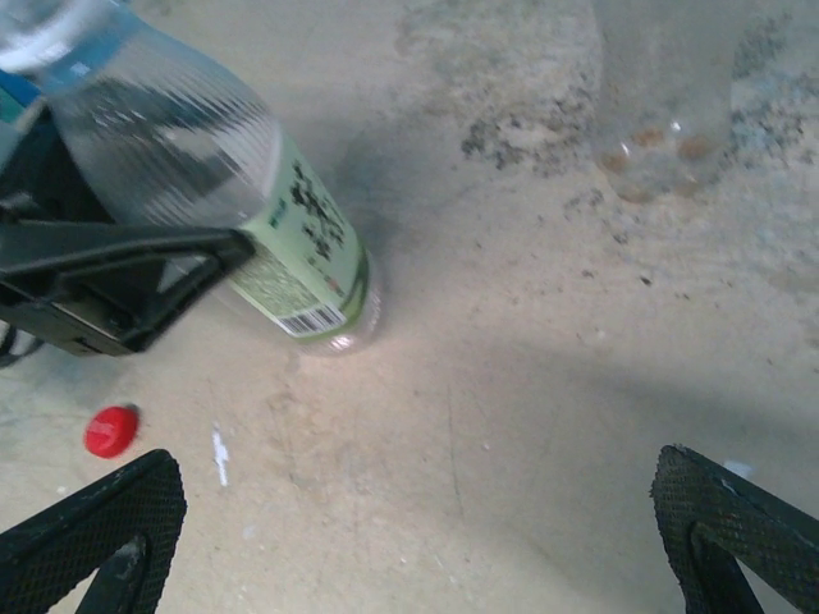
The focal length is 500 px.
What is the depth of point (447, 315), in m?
0.267
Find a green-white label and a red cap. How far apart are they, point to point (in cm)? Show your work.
Green-white label: at (301, 250), depth ≈ 20.1 cm
Red cap: at (111, 429), depth ≈ 29.0 cm
Difference in the image plane ≈ 16.1 cm
Depth difference = 29.0 - 20.1 = 8.9 cm
Distance = √(difference in the image plane² + depth difference²) = √(16.1² + 8.9²) = 18.4 cm
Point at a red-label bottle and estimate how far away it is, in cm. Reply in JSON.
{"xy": [659, 128], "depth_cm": 27.0}
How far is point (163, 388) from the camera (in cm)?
30.8
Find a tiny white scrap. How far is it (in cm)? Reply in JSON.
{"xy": [220, 457], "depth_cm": 27.0}
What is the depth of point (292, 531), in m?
0.237
